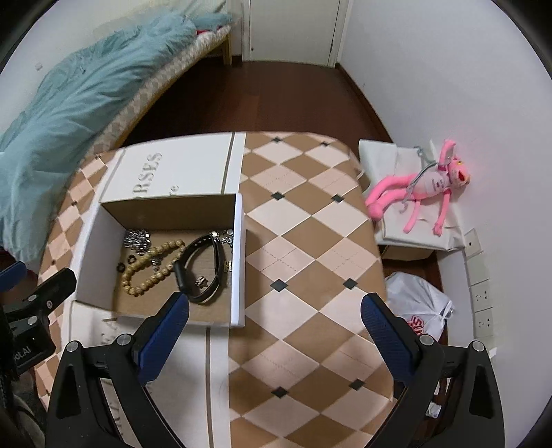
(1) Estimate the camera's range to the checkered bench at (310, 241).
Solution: 254 millimetres
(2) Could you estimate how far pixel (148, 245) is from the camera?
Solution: 235 millimetres
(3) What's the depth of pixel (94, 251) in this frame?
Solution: 175 millimetres
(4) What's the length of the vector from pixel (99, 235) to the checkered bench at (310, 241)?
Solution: 256 millimetres
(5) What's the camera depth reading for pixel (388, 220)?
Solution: 559 millimetres
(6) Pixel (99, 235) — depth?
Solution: 185 millimetres
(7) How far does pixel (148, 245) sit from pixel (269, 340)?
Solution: 184 millimetres
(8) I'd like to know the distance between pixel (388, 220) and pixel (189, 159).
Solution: 540 millimetres
